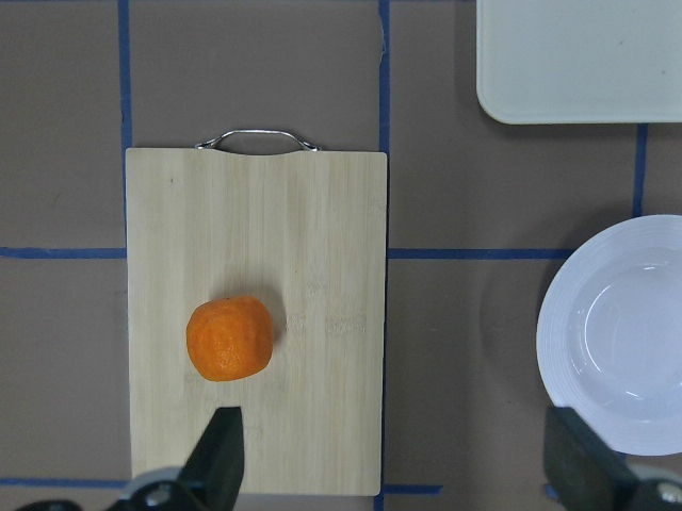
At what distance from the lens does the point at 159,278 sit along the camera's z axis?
0.439 meters

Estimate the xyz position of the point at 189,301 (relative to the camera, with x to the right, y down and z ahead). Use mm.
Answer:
(-140, 42, 442)

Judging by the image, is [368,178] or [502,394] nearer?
[368,178]

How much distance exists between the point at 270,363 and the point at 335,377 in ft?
0.199

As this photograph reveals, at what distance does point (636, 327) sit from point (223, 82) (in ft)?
1.389

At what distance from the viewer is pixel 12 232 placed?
44.2 cm

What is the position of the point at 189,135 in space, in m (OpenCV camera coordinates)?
(-0.134, -0.102, 0.423)

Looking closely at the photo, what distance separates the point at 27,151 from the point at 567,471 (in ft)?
1.554

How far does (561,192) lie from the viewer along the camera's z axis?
0.433 m

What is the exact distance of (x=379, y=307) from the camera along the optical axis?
1.442ft

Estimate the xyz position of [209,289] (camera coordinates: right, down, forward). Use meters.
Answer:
(-0.121, 0.031, 0.439)

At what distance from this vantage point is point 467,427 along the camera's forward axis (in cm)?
47.0

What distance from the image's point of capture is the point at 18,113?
0.424 metres

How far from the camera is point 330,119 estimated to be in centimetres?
41.9

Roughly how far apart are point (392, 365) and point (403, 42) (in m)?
0.284

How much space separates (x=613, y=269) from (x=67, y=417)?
1.696 feet

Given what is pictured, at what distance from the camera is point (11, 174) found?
0.433 metres

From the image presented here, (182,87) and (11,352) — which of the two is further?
(11,352)

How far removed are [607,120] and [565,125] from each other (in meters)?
0.033

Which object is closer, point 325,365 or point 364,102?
point 364,102

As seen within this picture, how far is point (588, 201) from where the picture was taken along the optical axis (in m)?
0.435
